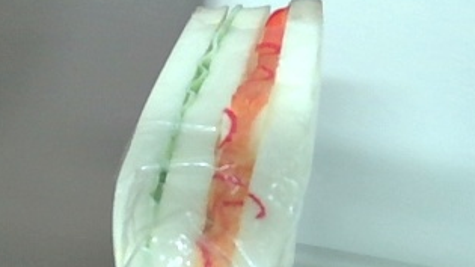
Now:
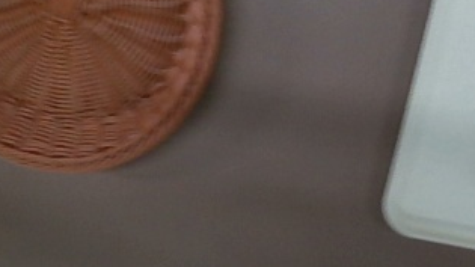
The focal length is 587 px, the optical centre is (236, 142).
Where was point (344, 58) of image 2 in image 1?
[110, 4]
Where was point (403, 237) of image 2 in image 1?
hidden
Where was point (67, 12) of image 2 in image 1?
out of view
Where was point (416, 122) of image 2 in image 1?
hidden
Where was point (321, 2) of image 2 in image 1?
out of view
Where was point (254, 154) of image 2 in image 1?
out of view
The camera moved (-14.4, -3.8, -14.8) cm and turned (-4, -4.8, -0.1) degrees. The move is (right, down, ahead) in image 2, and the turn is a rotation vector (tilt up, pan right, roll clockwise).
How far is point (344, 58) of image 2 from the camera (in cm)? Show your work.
Match in image 1: (110, 4)
Lens distortion: small
Without the rotation = (110, 4) rotated by (4, 4.8, 0.1) degrees = (159, -38)
Disparity in x = 159 − 344 = -185 px
Pixels from centre = 159 − 236 = -77 px
Depth = (focal length × move right − pixels from centre × move ahead) / disparity = (587 × (-14.4) − (-77) × (-14.8)) / (-185) = (-8452.8 − 1139.6) / (-185) = -9592.4 / (-185) = 51.9 cm
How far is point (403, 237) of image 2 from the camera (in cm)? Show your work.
Match in image 1: hidden, so can't triangulate
Estimated depth ≈ 55.3 cm
